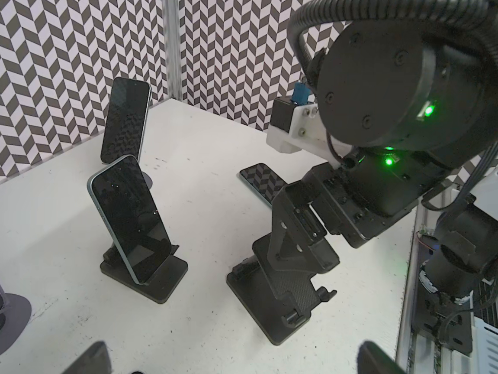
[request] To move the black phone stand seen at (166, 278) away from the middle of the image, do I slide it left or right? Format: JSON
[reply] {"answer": "left"}
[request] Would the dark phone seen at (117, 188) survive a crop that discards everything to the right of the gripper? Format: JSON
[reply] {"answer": "yes"}
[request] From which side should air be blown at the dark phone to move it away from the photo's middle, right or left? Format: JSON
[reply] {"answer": "right"}
